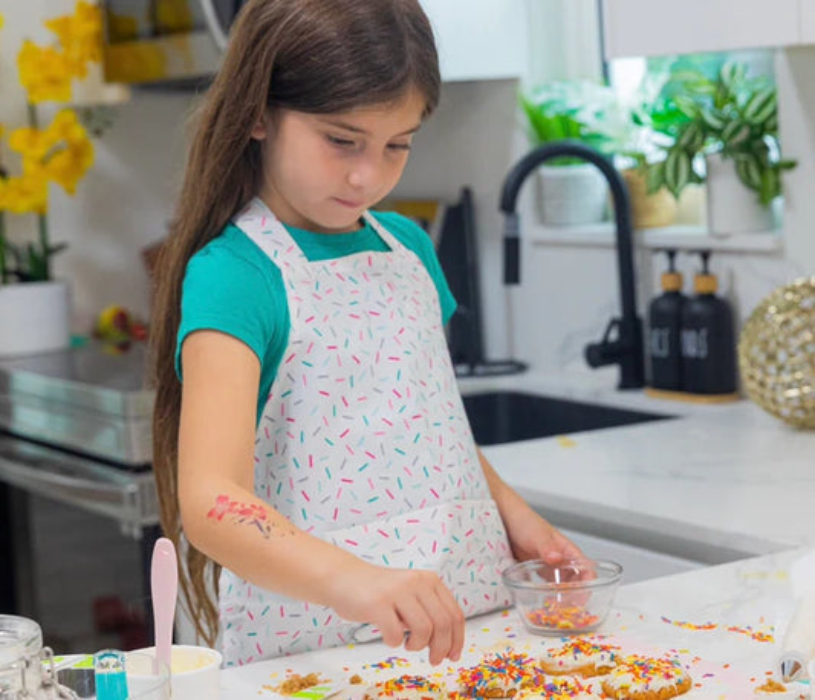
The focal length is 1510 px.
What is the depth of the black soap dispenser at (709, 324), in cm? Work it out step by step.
Endpoints: (703, 250), (711, 397)
Physical span ~ 24.0 cm
Span in pixels = sqrt((711 - 703)**2 + (397 - 250)**2) = 147 px
Depth = focal length * physical span / span in pixels = 1510 * 24.0 / 147 = 246.5 cm
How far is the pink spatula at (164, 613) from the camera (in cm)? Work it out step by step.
Endpoints: (163, 537), (163, 669)
Physical span ~ 9.4 cm
Span in pixels = 669 - 537 = 132 px
Depth = focal length * physical span / span in pixels = 1510 * 9.4 / 132 = 107.5 cm
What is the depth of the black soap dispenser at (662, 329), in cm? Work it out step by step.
Endpoints: (668, 249), (664, 391)
Physical span ~ 23.6 cm
Span in pixels = sqrt((668 - 664)**2 + (391 - 249)**2) = 142 px
Depth = focal length * physical span / span in pixels = 1510 * 23.6 / 142 = 251.0 cm
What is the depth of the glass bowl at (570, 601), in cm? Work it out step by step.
Endpoints: (503, 580), (621, 579)
Physical span ~ 10.4 cm
Span in pixels = sqrt((621 - 503)**2 + (580 - 579)**2) = 118 px
Depth = focal length * physical span / span in pixels = 1510 * 10.4 / 118 = 133.1 cm
